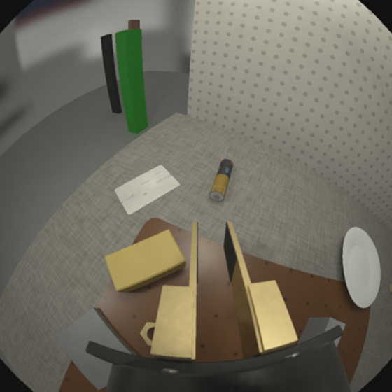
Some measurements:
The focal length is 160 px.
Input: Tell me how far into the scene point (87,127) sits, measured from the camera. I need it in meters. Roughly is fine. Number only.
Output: 1.66
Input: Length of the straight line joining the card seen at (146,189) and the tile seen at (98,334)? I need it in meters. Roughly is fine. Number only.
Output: 0.20
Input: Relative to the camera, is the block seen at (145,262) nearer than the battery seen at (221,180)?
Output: yes
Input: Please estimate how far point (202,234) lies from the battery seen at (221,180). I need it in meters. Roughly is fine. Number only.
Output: 0.08
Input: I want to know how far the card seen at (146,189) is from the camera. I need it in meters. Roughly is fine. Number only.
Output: 0.22
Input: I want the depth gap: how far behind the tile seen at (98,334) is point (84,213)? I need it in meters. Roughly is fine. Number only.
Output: 0.09
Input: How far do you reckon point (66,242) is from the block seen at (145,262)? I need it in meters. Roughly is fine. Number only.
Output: 0.13
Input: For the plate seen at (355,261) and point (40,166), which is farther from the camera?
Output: point (40,166)
